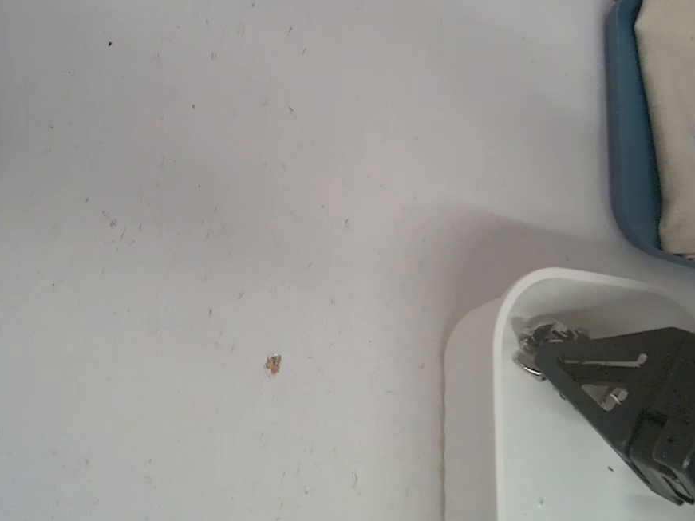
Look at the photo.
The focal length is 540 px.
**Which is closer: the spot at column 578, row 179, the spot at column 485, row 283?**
the spot at column 485, row 283

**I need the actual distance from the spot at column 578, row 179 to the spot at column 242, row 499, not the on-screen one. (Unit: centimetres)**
~34.3 centimeters

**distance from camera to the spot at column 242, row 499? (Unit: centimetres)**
~28.4 centimeters

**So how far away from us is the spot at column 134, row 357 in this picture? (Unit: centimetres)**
~27.2 centimeters

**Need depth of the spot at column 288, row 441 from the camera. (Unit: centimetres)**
~30.3 centimeters

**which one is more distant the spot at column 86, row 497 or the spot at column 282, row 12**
the spot at column 282, row 12

